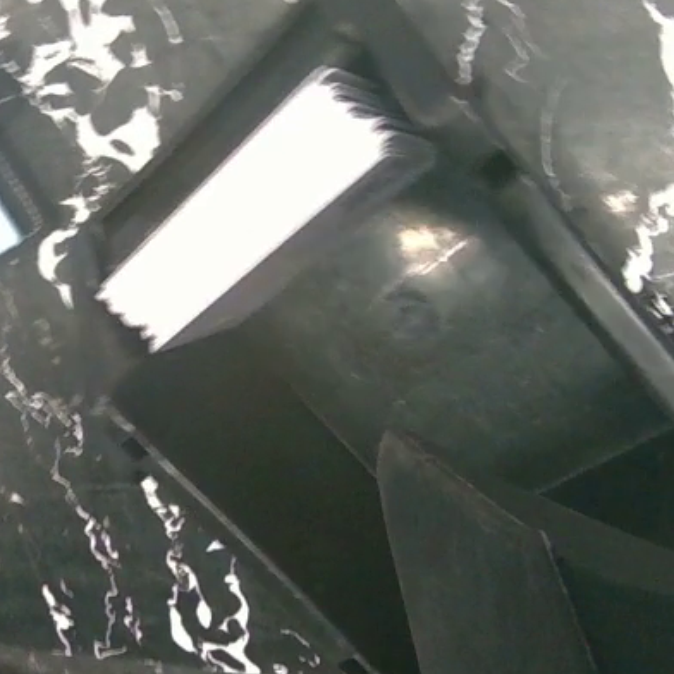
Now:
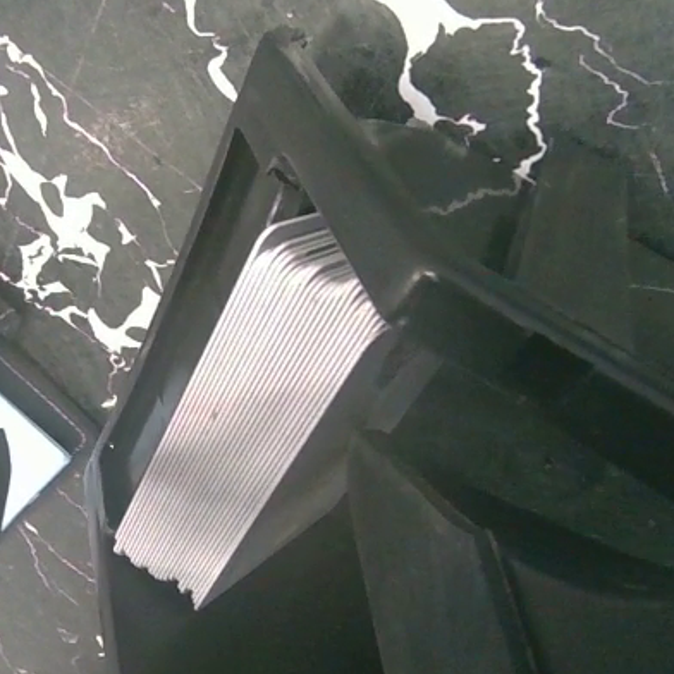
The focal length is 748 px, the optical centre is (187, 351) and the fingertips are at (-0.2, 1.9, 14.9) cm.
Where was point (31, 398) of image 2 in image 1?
[3, 180]
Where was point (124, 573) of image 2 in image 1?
[100, 316]
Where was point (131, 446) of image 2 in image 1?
[122, 222]
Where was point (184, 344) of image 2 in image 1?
[210, 144]
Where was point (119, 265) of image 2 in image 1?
[125, 84]
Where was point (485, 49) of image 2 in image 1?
out of view
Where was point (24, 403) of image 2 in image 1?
out of view
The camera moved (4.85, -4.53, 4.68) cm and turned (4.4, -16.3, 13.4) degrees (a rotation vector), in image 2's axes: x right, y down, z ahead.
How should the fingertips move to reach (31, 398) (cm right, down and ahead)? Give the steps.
Same point in image 1: (3, 180)
Lens distortion: small
With the camera's turn undone = (3, 180) rotated by (-4.4, 16.3, -13.4) degrees = (192, 265)
Parallax in x = 192 - 31 = 161 px
Pixels from centre = 192 - 187 = 5 px
Depth = (focal length · move right - pixels from centre · move ahead) / parallax = (748 · 4.85 - 5 · 4.68) / 161 = (3627.8 - 23.4) / 161 = 3604.4 / 161 = 22.4 cm
Right of the camera = (x - centre x) · depth / focal length = (31 - 187) · 22.4 / 748 = -4.7 cm
Down from the camera = (y - centre y) · depth / focal length = (398 - 351) · 22.4 / 748 = 1.4 cm
Offset = (right, down, depth) - fingertips = (-4.7, 1.4, 22.4) - (-0.2, 1.9, 14.9) = (-4.5, -0.5, 7.5) cm
Between the fingers? no
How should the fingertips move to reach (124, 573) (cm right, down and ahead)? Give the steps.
Same point in image 1: (100, 316)
Lens distortion: small
With the camera's turn undone = (100, 316) rotated by (-4.4, 16.3, -13.4) degrees = (313, 369)
Parallax in y = 369 - 573 = -204 px
Pixels from centre = 369 - 351 = 18 px
Depth = (focal length · move down - pixels from centre · move ahead) / parallax = (748 · (-4.53) - 18 · 4.68) / (-204) = (-3388.44 - 84.24) / (-204) = -3472.68 / (-204) = 17.0 cm
Right of the camera = (x - centre x) · depth / focal length = (124 - 187) · 17.0 / 748 = -1.4 cm
Down from the camera = (y - centre y) · depth / focal length = (573 - 351) · 17.0 / 748 = 5.0 cm
Offset = (right, down, depth) - fingertips = (-1.4, 5.0, 17.0) - (-0.2, 1.9, 14.9) = (-1.2, 3.1, 2.1) cm
Between the fingers? no
